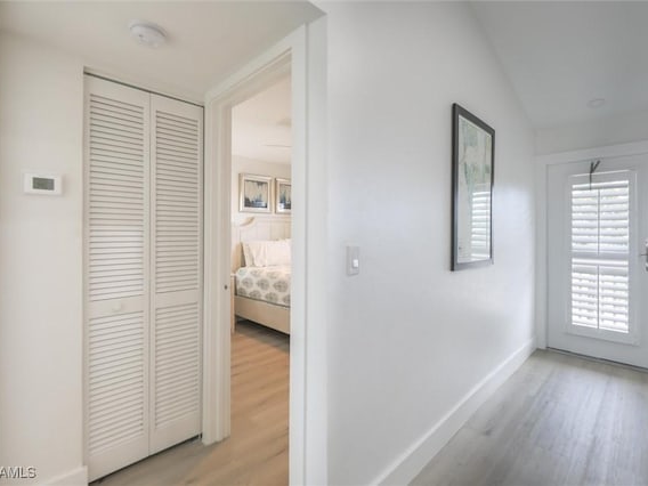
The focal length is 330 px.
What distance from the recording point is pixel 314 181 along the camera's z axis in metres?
1.26

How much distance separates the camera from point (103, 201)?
1.62 meters

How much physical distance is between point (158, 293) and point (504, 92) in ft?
9.69

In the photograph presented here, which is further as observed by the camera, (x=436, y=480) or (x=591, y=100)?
(x=591, y=100)

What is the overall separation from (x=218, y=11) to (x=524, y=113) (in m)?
3.03

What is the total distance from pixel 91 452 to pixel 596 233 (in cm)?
415

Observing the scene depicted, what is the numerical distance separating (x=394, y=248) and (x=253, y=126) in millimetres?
2680

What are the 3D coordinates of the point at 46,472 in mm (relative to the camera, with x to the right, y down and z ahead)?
(-1210, 1000, 1445)

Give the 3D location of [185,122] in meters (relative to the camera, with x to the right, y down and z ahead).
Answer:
(-0.79, -0.68, 1.89)

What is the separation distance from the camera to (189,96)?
1.89 meters

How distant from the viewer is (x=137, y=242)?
1734 millimetres

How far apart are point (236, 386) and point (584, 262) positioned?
339 centimetres

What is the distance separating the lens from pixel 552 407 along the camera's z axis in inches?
92.1

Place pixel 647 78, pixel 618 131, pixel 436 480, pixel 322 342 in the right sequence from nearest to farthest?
pixel 322 342
pixel 436 480
pixel 647 78
pixel 618 131

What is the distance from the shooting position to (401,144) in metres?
1.59

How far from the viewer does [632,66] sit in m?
2.45

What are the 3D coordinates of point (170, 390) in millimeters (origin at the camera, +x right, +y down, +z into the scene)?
(-862, 829, 1868)

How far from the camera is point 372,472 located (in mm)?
1460

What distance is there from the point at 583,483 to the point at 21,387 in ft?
8.51

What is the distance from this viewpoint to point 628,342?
3.04 meters

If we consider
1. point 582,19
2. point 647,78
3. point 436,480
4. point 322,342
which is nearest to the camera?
point 322,342

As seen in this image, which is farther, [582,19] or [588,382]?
[588,382]
